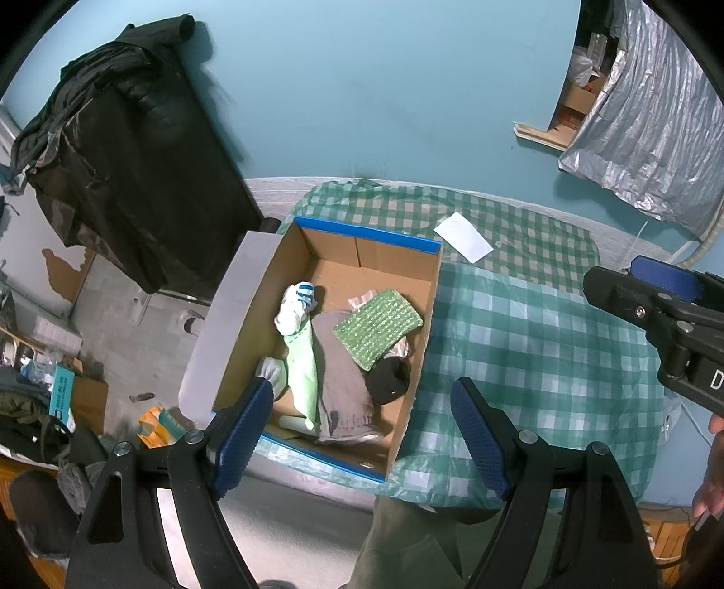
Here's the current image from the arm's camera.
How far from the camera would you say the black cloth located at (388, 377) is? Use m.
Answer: 0.339
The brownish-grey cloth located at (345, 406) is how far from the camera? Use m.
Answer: 0.341
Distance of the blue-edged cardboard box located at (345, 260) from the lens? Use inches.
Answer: 18.3
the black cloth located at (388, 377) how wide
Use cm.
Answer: 5.9
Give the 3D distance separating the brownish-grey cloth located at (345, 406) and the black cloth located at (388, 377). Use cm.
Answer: 6.7
